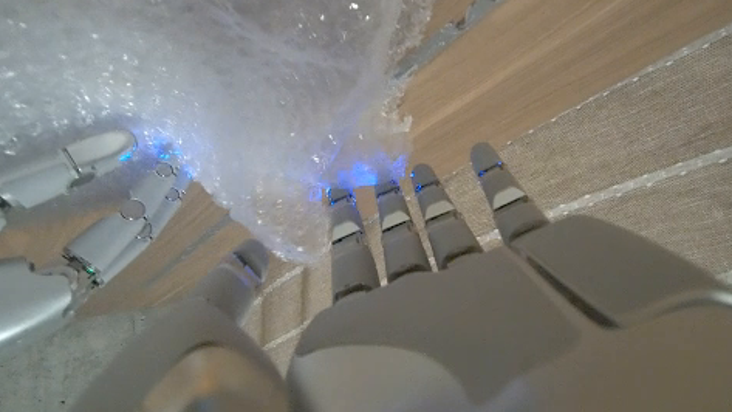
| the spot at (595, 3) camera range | 240 millimetres |
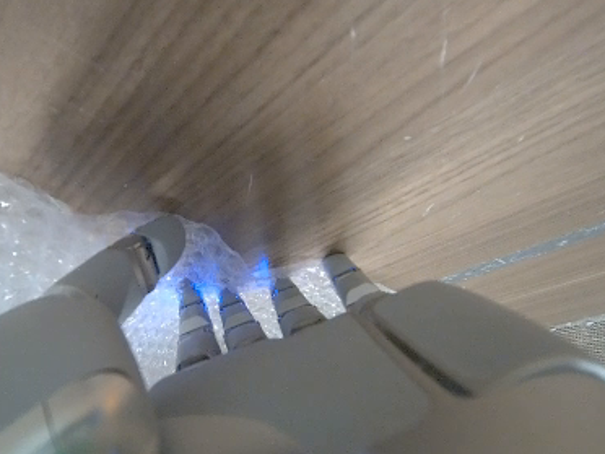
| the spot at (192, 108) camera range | 86 millimetres |
